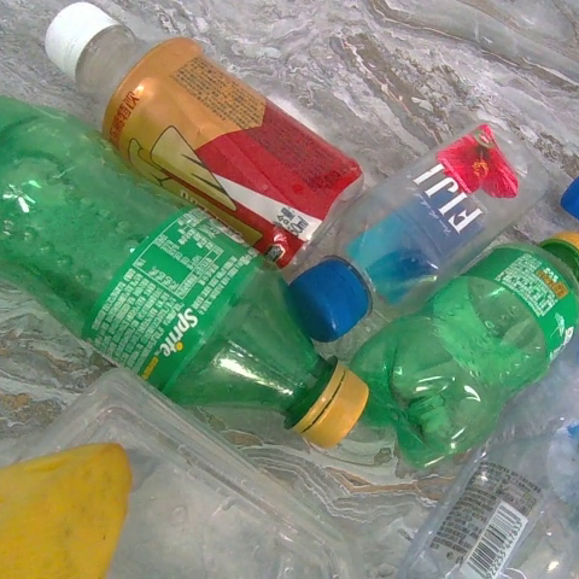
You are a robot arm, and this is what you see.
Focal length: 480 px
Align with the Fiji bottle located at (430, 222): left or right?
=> right
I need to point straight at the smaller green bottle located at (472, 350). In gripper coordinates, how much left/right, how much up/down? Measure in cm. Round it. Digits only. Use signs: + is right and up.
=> +4, -3
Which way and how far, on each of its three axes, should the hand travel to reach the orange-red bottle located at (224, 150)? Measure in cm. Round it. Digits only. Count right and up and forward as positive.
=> -5, +4, +11
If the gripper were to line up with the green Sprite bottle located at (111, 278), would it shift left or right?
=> left
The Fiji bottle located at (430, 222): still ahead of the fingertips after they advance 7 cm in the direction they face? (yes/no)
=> yes
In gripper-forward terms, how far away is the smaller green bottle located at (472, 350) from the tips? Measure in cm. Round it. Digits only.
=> 9
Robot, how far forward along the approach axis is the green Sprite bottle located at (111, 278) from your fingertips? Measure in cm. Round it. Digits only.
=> 6
